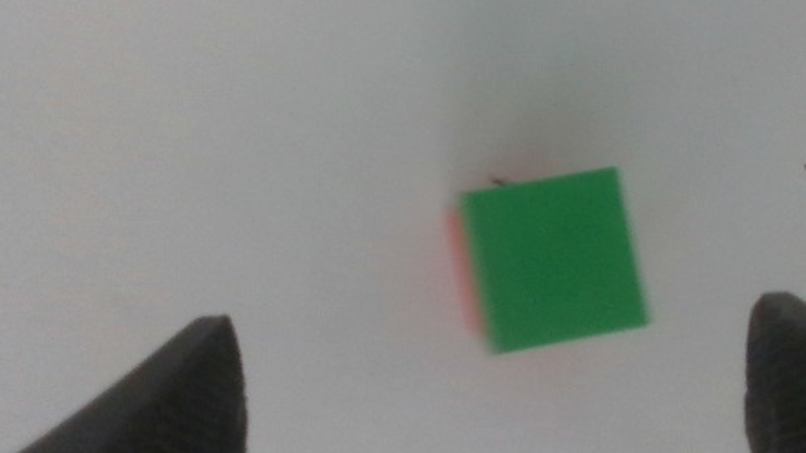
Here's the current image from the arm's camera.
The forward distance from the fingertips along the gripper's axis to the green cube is 4.2 inches.
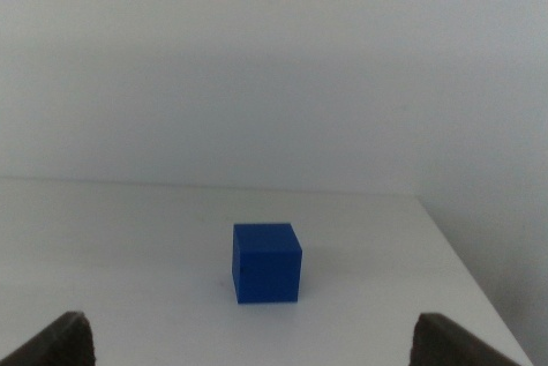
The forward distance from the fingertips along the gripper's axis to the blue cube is 11.0 inches.
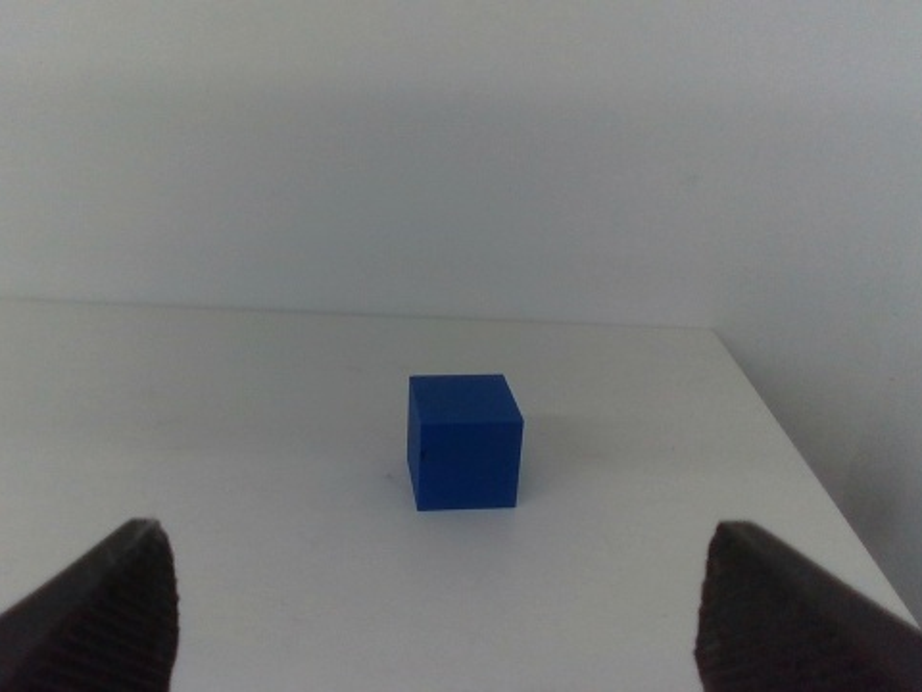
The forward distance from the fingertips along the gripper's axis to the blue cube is 10.7 inches.
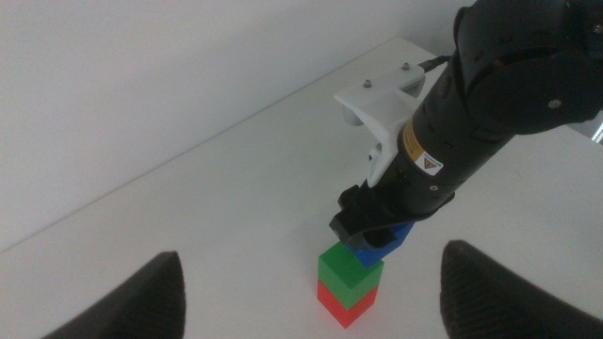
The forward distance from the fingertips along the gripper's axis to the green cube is 10.0 inches.
